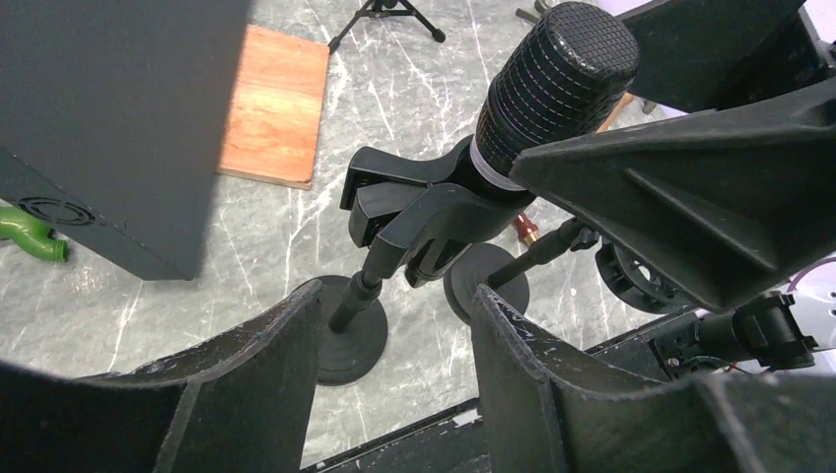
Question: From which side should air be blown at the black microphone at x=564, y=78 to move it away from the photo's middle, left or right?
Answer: Left

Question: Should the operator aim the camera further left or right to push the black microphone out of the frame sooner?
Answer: Left

